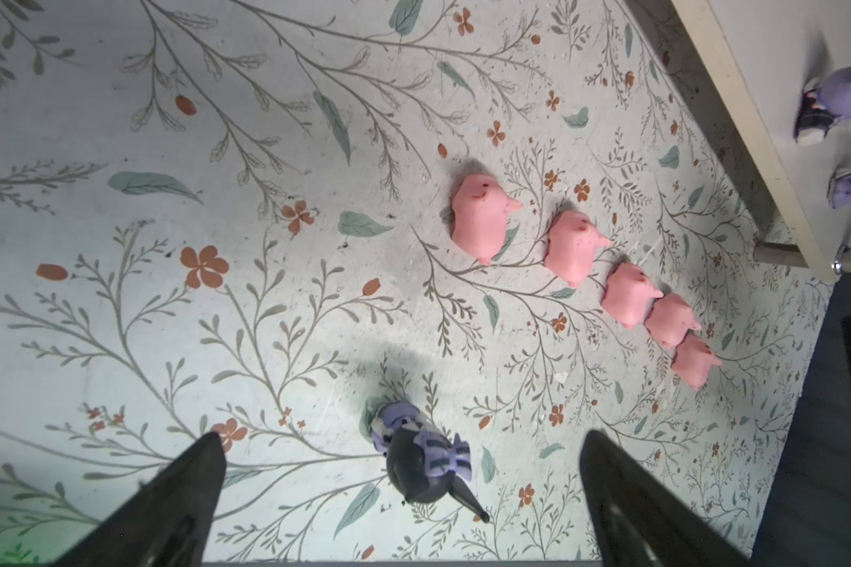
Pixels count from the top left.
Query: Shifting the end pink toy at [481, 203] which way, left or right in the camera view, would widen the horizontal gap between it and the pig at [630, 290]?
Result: Left.
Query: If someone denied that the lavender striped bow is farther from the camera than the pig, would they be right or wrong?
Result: Right.
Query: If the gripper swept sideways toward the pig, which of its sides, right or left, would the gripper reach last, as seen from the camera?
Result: Right.
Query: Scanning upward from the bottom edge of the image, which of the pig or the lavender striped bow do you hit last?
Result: The pig.
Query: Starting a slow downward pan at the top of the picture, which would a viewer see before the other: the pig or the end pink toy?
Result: The end pink toy.
